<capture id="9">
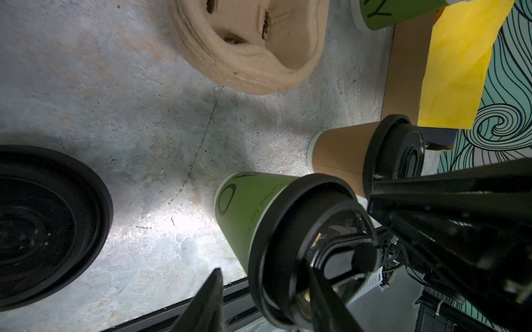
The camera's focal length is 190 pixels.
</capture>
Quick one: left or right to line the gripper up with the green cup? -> Right.
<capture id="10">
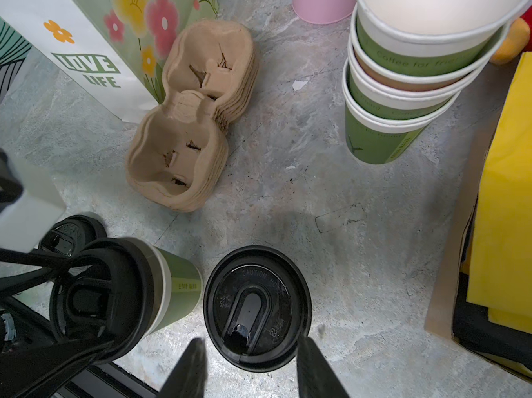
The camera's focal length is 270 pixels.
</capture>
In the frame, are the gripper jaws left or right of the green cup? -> Right.
